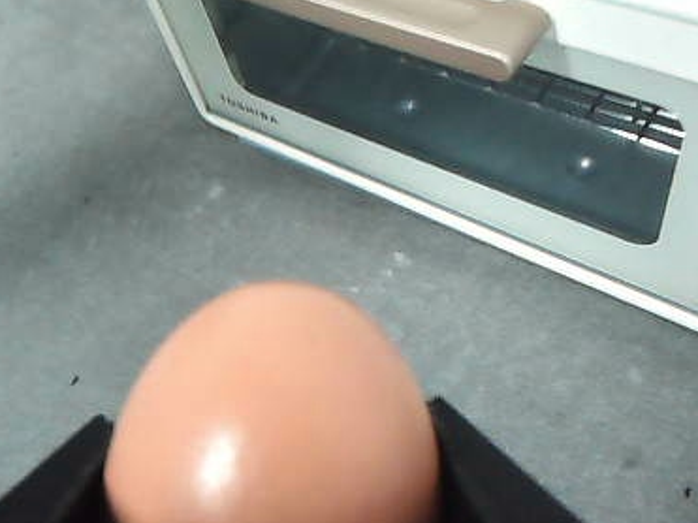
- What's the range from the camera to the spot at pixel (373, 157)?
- 43.9 cm.
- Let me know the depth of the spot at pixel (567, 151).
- 45.5 cm.
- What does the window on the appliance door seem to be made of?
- It seems to be made of glass.
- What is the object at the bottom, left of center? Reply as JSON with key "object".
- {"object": "brown egg"}
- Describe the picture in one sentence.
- A brown egg is held between dark gripper fingers above a grey surface, with a white Toshiba toaster oven behind it.
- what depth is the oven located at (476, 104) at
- 48.0 cm.
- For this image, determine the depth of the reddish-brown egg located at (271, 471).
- 8.8 cm.
